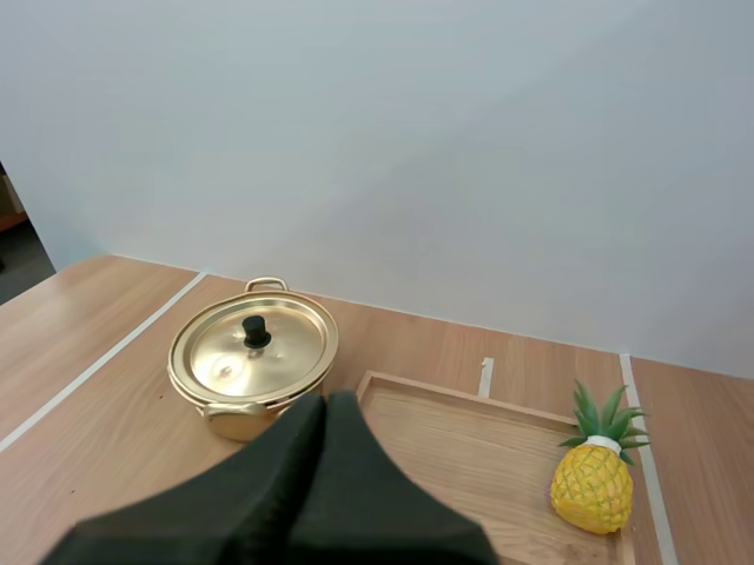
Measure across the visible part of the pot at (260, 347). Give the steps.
Physical size ≈ 17.1 cm
Opposite edges: (190, 402), (320, 305)
Apparent size = √((320 − 190)² + (402 − 305)²) = 162 px
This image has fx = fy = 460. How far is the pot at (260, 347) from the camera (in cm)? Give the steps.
Depth = focal length × physical size / apparent size = 460 × 17.1 / 162 = 48.6 cm
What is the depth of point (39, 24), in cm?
57.0
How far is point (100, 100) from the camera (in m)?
0.605
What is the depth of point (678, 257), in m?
0.495
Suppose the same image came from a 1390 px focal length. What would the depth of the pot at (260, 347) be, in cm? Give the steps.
Depth = focal length × physical size / apparent size = 1390 × 17.1 / 162 = 146.7 cm
